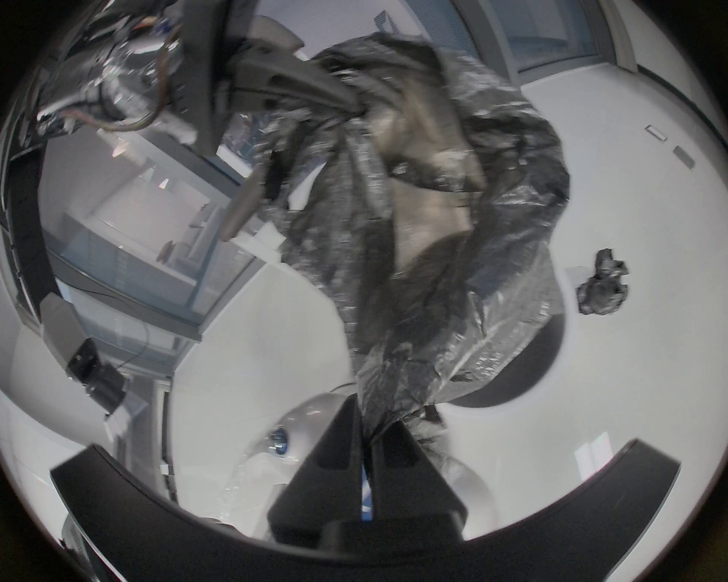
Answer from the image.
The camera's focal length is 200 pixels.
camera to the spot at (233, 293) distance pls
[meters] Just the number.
1.324
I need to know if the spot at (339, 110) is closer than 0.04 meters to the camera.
Nope.
